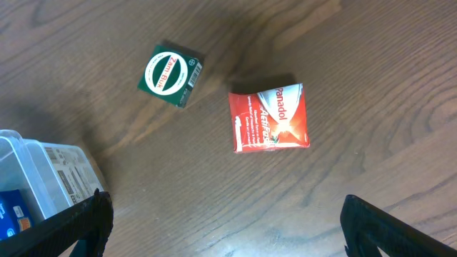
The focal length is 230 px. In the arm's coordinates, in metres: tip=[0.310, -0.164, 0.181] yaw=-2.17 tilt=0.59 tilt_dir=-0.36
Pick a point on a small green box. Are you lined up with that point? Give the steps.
Small green box: at (173, 68)
Where the gripper would land: (251, 178)
Error right in the picture ~ -0.093 m
Error up in the picture ~ 0.133 m
Picture right, in the arm's axes = (cos(yaw), sin(yaw)) = (cos(-2.17), sin(-2.17)) = (-0.564, -0.826)
Picture up, in the arm's axes = (-sin(yaw), cos(yaw)) = (0.826, -0.564)
Move = error right * picture right + error up * picture up = -0.093 * (-0.564, -0.826) + 0.133 * (0.826, -0.564) = (0.162, 0.002) m
New position = tip + move = (0.310, -0.164) + (0.162, 0.002) = (0.472, -0.162) m
Length of the move = sqrt(0.162**2 + 0.002**2) = 0.162 m
Lined up (within 0.02 m)? 0.162 >= 0.02, so no
